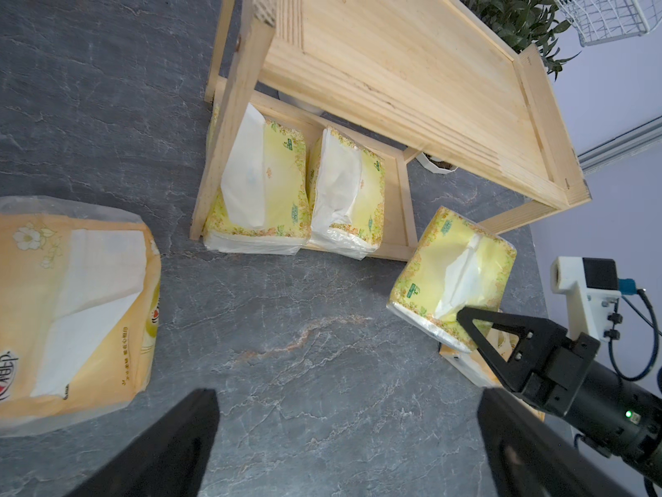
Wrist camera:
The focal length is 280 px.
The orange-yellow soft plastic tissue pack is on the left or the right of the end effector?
left
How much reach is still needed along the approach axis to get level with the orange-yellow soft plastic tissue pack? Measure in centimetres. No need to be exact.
9
